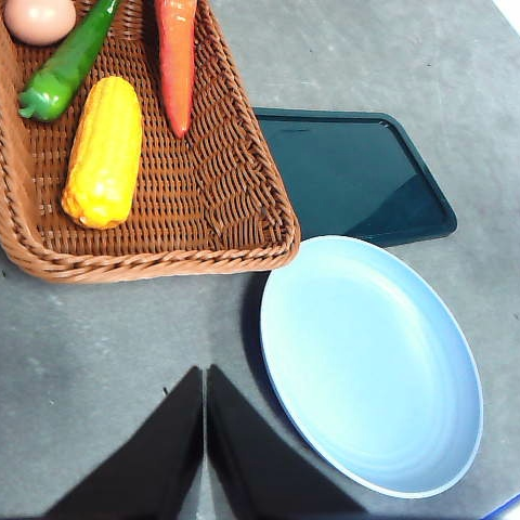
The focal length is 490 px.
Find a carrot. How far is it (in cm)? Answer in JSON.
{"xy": [173, 18], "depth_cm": 41.3}
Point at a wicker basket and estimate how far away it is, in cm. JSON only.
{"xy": [212, 211], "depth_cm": 38.9}
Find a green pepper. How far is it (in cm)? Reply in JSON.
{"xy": [49, 92], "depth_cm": 34.6}
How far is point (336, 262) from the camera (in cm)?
42.5
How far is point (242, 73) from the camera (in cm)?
53.0
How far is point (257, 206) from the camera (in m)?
0.366
